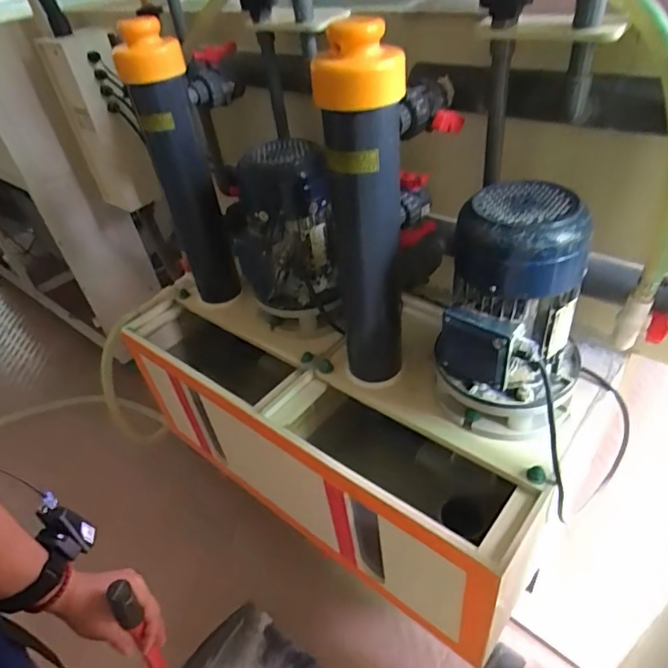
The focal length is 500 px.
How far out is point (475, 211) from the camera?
576 mm

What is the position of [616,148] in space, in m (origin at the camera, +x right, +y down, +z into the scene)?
(0.346, -0.227, 0.609)

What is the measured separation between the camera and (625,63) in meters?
0.554

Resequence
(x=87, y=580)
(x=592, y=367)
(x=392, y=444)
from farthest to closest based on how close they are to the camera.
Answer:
1. (x=392, y=444)
2. (x=592, y=367)
3. (x=87, y=580)

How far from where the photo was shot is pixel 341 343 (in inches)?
33.21

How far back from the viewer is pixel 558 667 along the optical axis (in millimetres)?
1060

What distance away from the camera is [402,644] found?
1106 mm

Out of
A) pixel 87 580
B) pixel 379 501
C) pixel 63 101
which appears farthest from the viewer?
pixel 63 101

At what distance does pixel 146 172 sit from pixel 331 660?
131.2cm

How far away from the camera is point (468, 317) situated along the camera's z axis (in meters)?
0.598

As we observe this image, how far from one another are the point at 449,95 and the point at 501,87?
76mm

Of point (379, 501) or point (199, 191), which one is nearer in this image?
point (379, 501)

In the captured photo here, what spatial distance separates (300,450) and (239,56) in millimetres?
715

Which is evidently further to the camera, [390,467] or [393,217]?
[390,467]

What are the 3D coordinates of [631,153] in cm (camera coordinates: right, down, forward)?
(35.8, -21.8, 59.8)

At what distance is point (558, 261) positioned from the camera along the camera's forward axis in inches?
20.94

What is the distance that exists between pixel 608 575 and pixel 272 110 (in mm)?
1806

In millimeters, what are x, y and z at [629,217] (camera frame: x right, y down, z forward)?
(403, -160, 680)

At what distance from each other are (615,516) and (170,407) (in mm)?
1542

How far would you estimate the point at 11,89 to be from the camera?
1.316 metres

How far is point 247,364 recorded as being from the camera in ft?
3.572

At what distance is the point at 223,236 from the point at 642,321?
72.7 centimetres

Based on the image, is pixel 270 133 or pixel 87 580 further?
pixel 270 133
